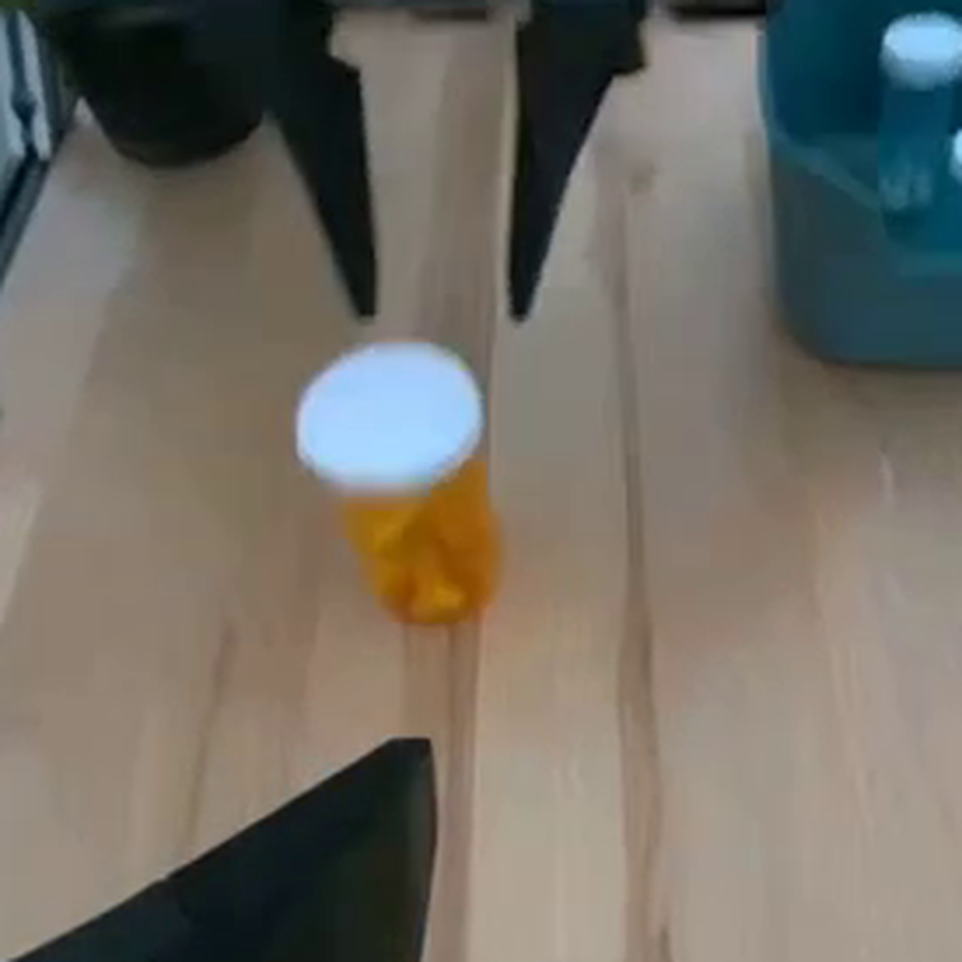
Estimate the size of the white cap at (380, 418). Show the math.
True size ≈ 4.4 cm
Opposite edges: (299, 418), (481, 418)
Size in the image = 481 - 299 = 182 px
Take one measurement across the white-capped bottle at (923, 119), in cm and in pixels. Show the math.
True size ≈ 6.3 cm
Opposite edges: (920, 209), (927, 17)
Size in the image = √((927 - 920)² + (209 - 17)²) = 192 px
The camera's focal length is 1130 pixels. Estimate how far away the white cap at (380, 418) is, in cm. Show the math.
Distance from the camera = focal length · true size / size in the image = 1130 · 4.4 / 182 = 27.3 cm
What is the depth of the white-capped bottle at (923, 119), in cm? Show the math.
Distance from the camera = focal length · true size / size in the image = 1130 · 6.3 / 192 = 37.1 cm
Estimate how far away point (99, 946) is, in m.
0.065
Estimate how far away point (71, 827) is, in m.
0.288
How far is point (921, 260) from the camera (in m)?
0.316
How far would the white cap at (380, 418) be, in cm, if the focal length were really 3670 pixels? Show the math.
Distance from the camera = focal length · true size / size in the image = 3670 · 4.4 / 182 = 88.7 cm
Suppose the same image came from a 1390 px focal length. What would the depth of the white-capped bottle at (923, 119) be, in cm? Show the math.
Distance from the camera = focal length · true size / size in the image = 1390 · 6.3 / 192 = 45.6 cm
